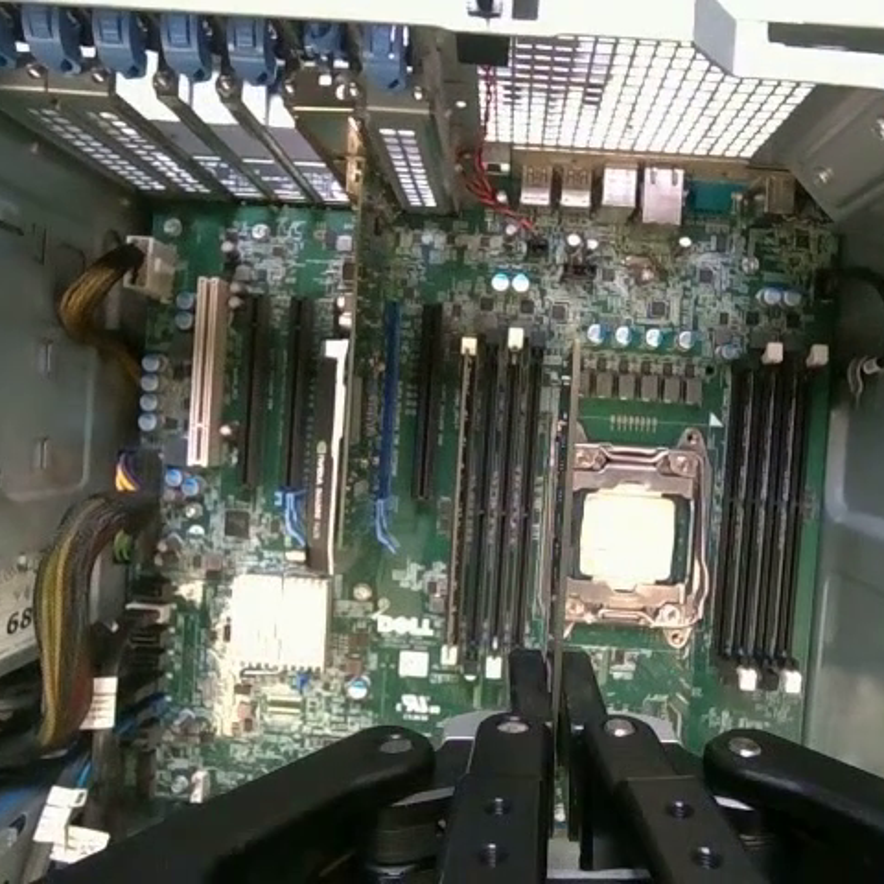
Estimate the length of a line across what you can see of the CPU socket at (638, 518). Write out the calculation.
Real size ≈ 8.1 cm
Edges: (635, 623), (641, 449)
Size in the image = √((641 - 635)² + (623 - 449)²) = 174 px
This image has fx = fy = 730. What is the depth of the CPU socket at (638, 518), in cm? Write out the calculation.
Depth = focal length × real size / size in the image = 730 × 8.1 / 174 = 34.0 cm
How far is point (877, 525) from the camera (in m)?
0.29
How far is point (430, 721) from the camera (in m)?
0.34
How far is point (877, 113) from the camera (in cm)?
22.0
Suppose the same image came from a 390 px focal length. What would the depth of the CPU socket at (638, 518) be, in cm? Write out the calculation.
Depth = focal length × real size / size in the image = 390 × 8.1 / 174 = 18.2 cm
